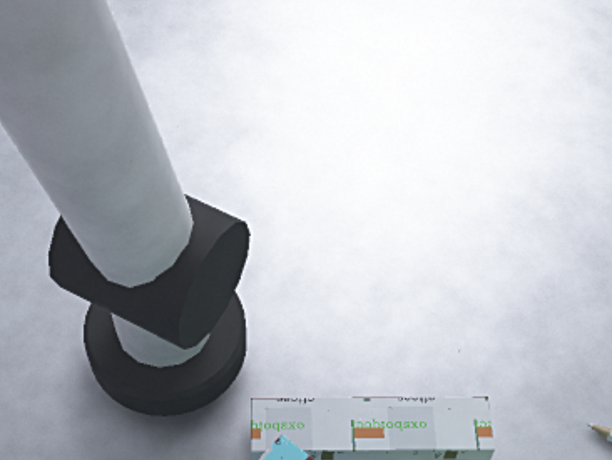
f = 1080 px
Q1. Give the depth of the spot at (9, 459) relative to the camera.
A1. Roughly 798 millimeters

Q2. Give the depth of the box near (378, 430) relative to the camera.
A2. Roughly 781 millimeters

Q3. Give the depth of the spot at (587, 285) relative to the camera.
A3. Roughly 895 millimeters

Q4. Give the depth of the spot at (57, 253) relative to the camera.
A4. Roughly 716 millimeters

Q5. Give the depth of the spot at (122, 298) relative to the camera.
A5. Roughly 709 millimeters

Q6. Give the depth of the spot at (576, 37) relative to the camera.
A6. Roughly 1049 millimeters

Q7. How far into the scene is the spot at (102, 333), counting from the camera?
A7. Roughly 820 millimeters

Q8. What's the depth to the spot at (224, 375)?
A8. Roughly 809 millimeters

